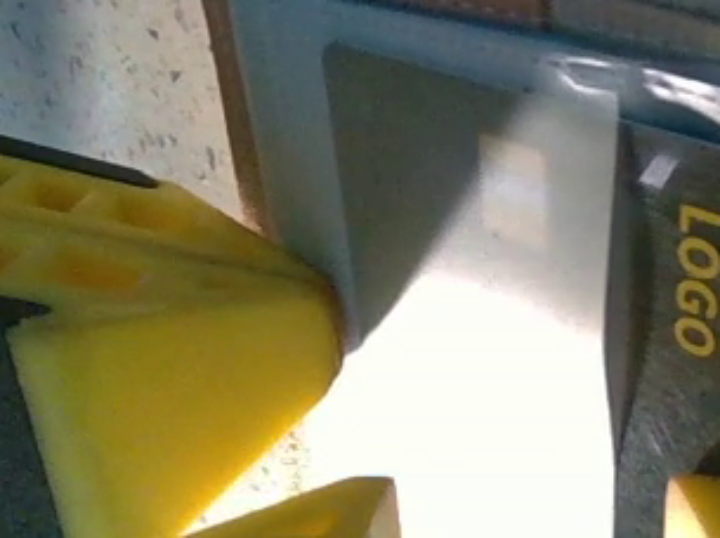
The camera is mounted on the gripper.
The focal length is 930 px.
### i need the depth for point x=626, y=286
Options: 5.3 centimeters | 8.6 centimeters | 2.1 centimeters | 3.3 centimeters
8.6 centimeters

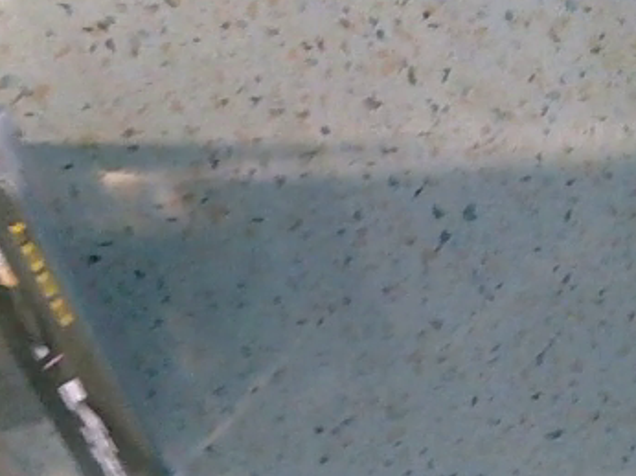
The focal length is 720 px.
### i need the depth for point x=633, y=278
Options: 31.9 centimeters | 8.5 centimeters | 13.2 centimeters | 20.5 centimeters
20.5 centimeters

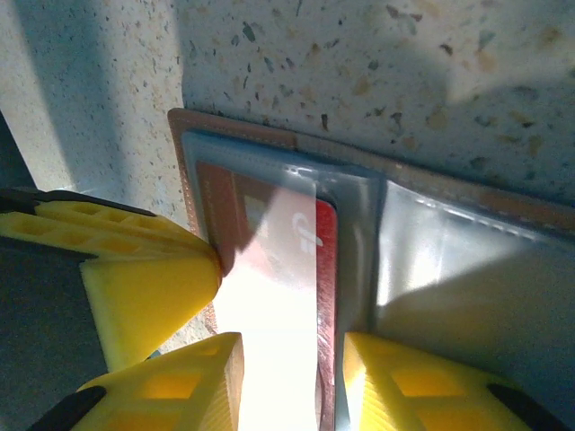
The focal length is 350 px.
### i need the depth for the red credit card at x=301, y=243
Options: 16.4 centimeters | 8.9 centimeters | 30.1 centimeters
8.9 centimeters

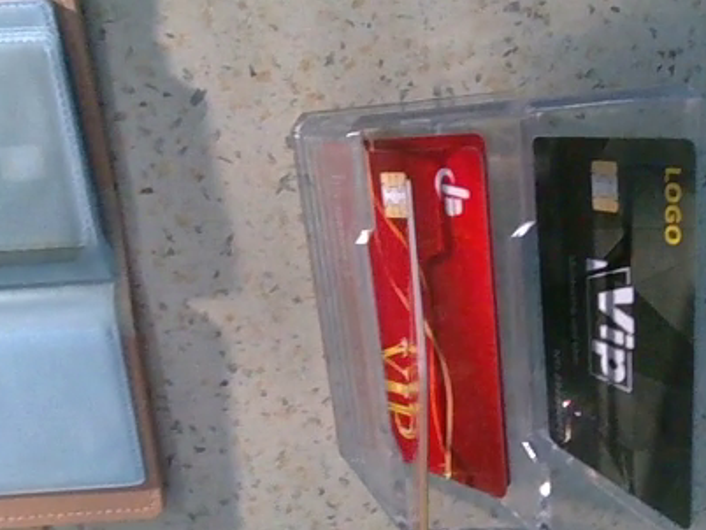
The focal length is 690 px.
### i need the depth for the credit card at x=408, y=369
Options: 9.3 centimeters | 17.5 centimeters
17.5 centimeters

